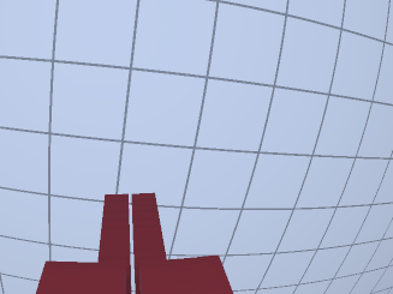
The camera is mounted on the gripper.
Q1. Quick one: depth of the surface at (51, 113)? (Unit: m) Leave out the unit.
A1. 0.180

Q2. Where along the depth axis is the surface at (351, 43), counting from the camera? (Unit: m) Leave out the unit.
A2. 0.206

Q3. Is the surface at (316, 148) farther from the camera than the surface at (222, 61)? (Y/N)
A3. Y

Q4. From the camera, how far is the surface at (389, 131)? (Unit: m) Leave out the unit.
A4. 0.246

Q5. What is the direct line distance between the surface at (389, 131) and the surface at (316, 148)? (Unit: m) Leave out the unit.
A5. 0.079

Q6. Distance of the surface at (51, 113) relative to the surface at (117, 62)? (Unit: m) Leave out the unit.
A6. 0.052

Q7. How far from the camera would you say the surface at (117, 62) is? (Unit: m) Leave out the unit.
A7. 0.177

